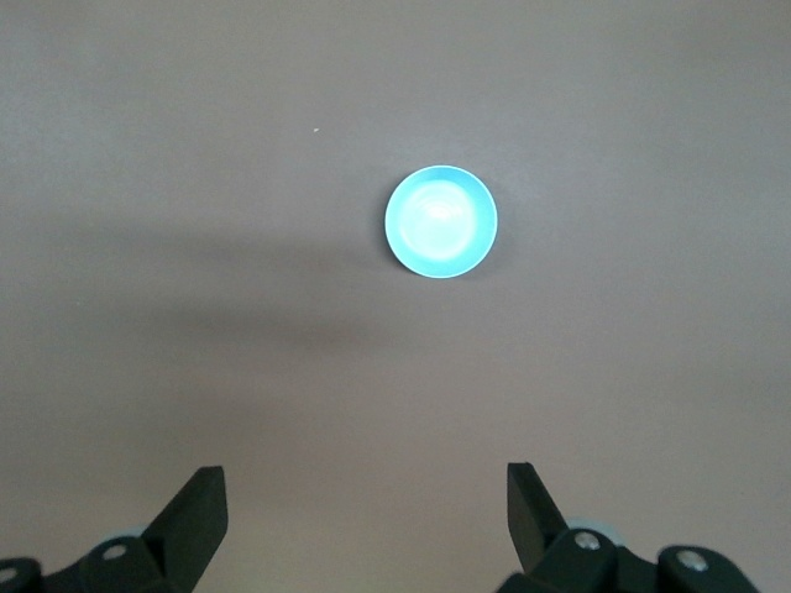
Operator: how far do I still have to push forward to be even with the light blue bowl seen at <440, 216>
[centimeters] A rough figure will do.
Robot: Roughly 40cm
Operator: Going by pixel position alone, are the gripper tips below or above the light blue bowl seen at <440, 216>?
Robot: Below
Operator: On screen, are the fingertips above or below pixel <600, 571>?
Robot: Above
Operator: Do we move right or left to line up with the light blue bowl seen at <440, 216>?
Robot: Right
